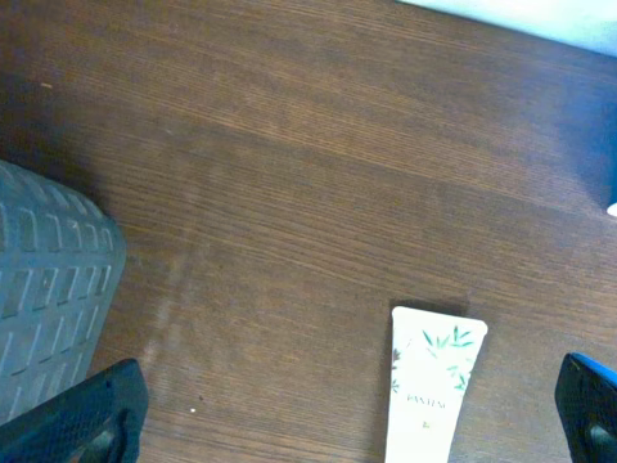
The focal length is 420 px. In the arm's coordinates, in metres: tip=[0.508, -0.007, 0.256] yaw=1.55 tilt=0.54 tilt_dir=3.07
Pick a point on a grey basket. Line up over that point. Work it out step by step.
Grey basket: pixel (32, 242)
Going straight down, the gripper lands at: (344, 298)
Error right in the image ≈ -0.164 m
Error up in the image ≈ 0.036 m
Image right, in the arm's axes = (cos(yaw), sin(yaw)) = (cos(1.55), sin(1.55)) = (0.021, 1.000)
Image up, in the arm's axes = (-sin(yaw), cos(yaw)) = (-1.000, 0.021)
Move = error right × image right + error up × image up = -0.164 × (0.021, 1.000) + 0.036 × (-1.000, 0.021) = (-0.039, -0.163) m
Target = tip + move = (0.508, -0.007) + (-0.039, -0.163) = (0.469, -0.170) m
Length of the move = √((-0.039)² + (-0.163)²) = 0.168 m
Lined up already (within 0.02 m)? 0.168 ≥ 0.02, so no
